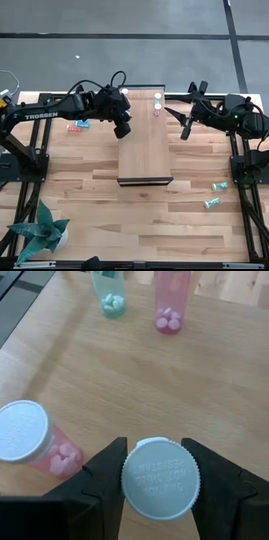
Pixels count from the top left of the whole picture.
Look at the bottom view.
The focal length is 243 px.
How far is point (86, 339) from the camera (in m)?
0.191
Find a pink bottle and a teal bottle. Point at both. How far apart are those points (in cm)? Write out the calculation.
Pink bottle: at (172, 305), depth ≈ 16.7 cm
Teal bottle: at (113, 294), depth ≈ 18.7 cm
Gap across the image ≈ 4.6 cm
Depth gap = 18.7 - 16.7 = 2.0 cm
Distance = sqrt(gap across the image^2 + depth gap^2) = sqrt(4.6^2 + 2.0^2) = 5.0 cm
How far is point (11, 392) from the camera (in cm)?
17.7
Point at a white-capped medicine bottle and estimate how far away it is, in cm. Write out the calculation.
Position in the image: (161, 480)
Edges: (142, 516), (178, 443)
Span in pixels = sqrt((178 - 142)^2 + (516 - 443)^2) = 81 px
Real span ≈ 2.6 cm
Depth = focal length * real span / span in pixels = 243 * 2.6 / 81 = 7.8 cm
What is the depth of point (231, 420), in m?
0.155
